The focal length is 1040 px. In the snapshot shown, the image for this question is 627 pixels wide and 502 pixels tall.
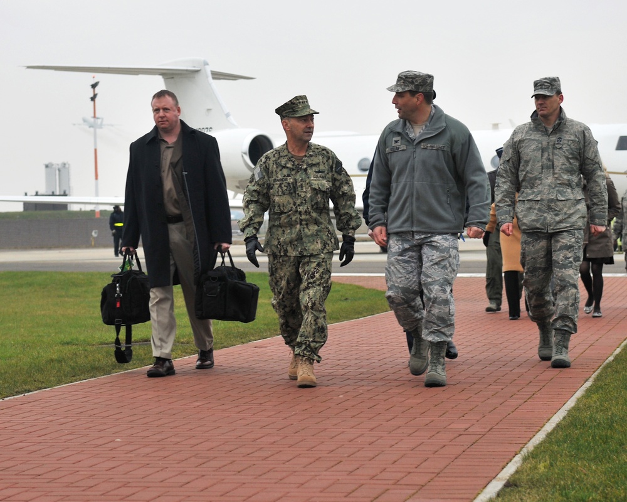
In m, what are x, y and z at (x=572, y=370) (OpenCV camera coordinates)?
(1.92, 0.89, 7.72)

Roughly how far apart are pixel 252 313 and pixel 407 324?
1.18m

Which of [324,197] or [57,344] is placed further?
[57,344]

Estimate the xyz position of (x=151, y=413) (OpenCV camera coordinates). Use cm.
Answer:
(-101, 101, 647)

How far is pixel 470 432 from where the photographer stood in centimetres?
562

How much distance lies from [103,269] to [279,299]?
1712 cm

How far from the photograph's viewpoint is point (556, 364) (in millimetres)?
7855

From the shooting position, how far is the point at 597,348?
29.4 ft

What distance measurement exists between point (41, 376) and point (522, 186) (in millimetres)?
4053

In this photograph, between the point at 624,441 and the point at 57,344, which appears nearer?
the point at 624,441

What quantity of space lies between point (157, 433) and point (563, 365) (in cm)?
342

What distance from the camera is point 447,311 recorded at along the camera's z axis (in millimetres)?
7230

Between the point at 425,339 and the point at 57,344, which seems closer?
the point at 425,339

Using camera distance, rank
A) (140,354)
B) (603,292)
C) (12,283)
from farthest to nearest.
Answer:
(12,283)
(603,292)
(140,354)

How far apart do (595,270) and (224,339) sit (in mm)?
4482

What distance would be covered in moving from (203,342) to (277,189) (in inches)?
61.2

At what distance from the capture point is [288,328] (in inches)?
305

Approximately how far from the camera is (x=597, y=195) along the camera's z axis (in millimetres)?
8008

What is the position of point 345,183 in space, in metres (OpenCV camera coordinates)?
(0.23, -0.50, 7.72)

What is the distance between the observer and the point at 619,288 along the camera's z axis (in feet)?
50.5

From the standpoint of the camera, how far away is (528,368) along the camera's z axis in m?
7.96

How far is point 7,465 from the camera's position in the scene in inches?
204

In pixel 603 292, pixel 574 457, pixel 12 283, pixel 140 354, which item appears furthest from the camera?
pixel 12 283
